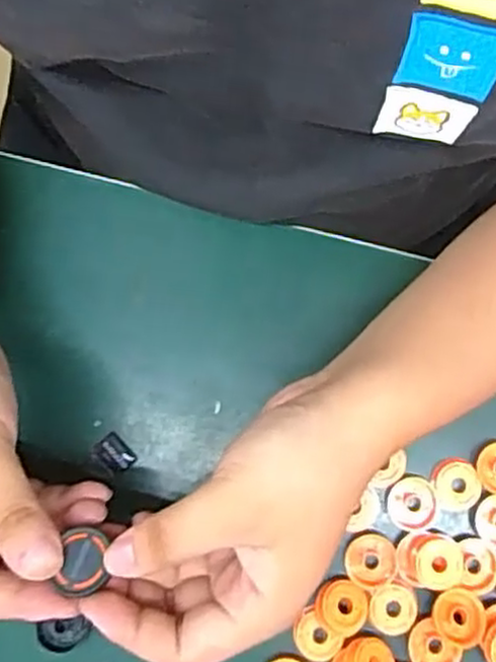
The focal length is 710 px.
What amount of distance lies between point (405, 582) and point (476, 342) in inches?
5.19

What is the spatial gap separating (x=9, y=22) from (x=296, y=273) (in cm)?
18.0

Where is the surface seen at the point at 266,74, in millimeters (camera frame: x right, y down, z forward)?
(8, -105, 283)

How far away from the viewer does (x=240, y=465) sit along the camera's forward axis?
0.280 metres

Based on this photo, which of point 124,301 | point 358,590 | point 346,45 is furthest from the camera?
point 124,301

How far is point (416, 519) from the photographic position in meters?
0.361

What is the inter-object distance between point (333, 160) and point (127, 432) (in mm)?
176

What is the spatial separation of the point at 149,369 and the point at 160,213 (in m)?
0.085

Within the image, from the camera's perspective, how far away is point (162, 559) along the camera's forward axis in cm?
28.0

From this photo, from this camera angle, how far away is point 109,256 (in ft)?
1.302

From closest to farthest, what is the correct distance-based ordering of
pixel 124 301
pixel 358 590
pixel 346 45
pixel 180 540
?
pixel 346 45 → pixel 180 540 → pixel 358 590 → pixel 124 301

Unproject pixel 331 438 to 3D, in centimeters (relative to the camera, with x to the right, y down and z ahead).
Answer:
(3.3, 4.1, 28.3)

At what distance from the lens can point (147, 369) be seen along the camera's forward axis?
1.281 ft

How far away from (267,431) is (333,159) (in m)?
0.134

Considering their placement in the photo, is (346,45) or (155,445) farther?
(155,445)

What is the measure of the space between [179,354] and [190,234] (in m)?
0.065

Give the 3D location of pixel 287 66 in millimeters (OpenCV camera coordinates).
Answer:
(16, -105, 273)

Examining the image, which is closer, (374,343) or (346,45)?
(346,45)

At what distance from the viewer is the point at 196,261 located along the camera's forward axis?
0.393 meters

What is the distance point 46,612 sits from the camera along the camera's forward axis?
0.297 metres

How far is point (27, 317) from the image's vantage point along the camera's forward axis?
0.392 metres

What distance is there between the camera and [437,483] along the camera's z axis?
1.192 feet

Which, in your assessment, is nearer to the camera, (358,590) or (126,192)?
(358,590)
